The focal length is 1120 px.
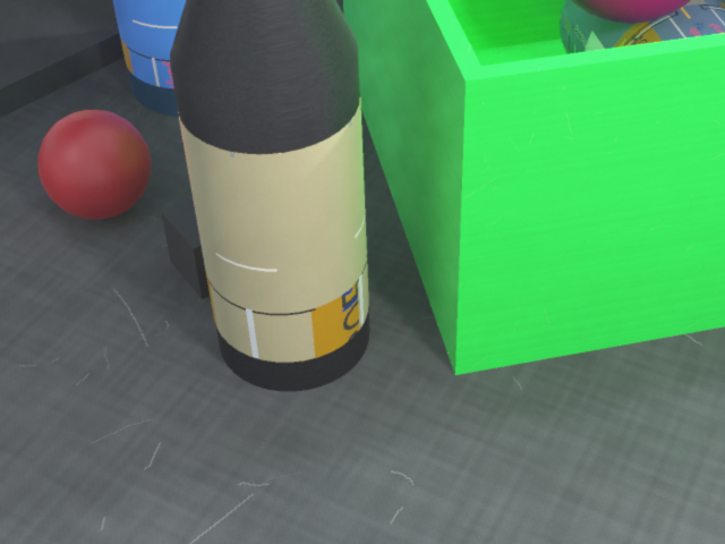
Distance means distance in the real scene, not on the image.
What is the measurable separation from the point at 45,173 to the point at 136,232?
41 mm

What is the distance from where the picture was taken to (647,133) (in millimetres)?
330

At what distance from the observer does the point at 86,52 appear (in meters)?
0.524

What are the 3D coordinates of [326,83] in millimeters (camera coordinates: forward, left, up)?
(308, 10, 52)

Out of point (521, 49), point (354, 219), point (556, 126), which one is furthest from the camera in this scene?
point (521, 49)

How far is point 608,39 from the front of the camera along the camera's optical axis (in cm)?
44.4

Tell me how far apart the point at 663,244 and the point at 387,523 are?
0.126 meters

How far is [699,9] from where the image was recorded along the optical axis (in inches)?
16.78

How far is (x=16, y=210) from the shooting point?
460 millimetres

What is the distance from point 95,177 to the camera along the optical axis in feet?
1.395

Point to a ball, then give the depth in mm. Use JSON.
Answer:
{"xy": [94, 164], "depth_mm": 424}

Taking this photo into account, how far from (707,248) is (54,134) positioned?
243 millimetres

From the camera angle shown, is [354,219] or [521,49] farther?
[521,49]

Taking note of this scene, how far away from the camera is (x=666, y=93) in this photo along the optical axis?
32.2 cm

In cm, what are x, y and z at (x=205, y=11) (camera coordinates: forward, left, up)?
(30.0, 4.2, 6.9)

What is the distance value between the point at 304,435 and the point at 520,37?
25.0cm

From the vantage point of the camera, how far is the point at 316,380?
15.04 inches

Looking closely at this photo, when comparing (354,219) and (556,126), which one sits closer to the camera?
(556,126)
